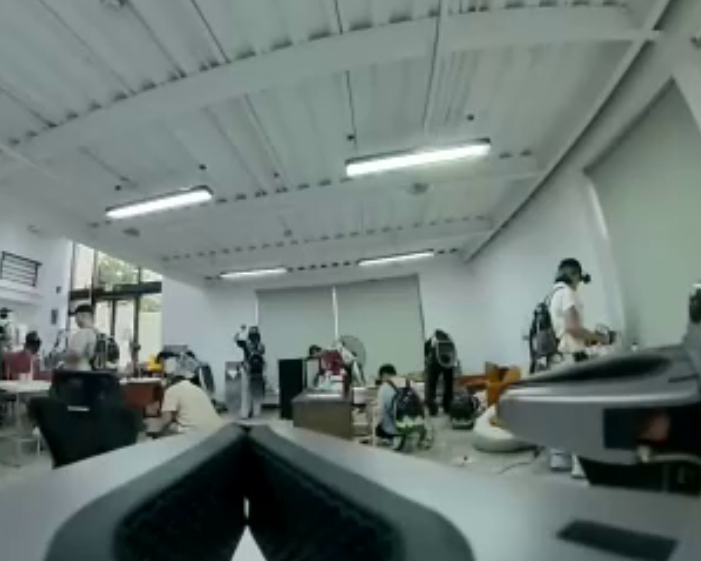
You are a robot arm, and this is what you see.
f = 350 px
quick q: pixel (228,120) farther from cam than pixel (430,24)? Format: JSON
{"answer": true}
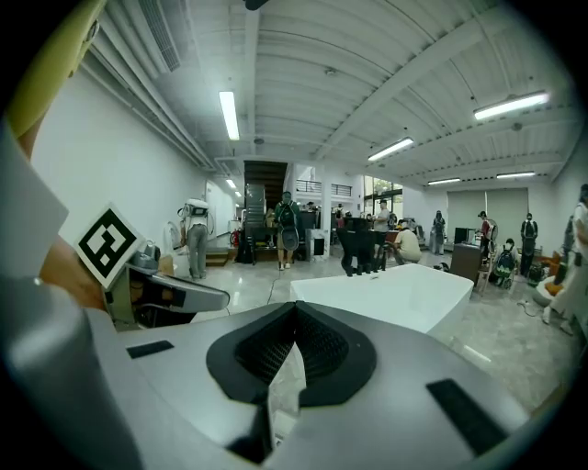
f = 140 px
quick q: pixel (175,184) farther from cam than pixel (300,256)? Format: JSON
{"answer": false}
